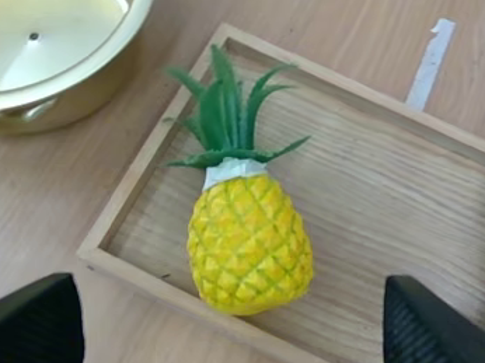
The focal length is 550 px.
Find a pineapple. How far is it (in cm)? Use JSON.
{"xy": [248, 243], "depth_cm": 23.9}
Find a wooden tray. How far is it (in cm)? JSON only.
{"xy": [397, 194], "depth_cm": 31.7}
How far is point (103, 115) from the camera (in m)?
0.33
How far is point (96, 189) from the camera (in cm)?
31.0
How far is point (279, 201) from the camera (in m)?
0.25
